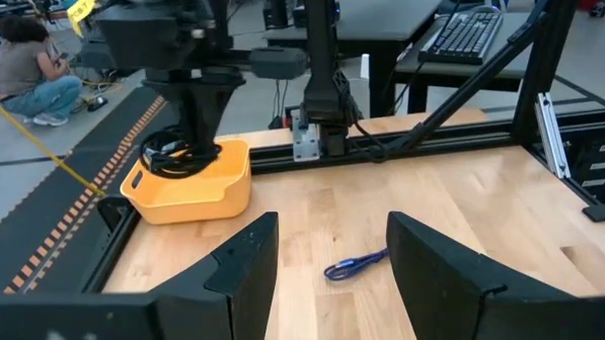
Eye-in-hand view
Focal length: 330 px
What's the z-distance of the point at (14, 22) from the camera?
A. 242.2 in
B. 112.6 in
B. 112.6 in

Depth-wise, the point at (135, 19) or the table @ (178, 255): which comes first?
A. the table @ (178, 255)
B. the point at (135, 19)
B. the point at (135, 19)

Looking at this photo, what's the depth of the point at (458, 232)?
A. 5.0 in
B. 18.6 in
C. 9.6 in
B. 18.6 in

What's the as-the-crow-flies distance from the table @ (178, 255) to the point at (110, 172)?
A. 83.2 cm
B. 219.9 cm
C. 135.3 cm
B. 219.9 cm

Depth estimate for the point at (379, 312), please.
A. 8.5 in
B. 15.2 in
B. 15.2 in

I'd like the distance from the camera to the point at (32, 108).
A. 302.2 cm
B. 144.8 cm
A. 302.2 cm

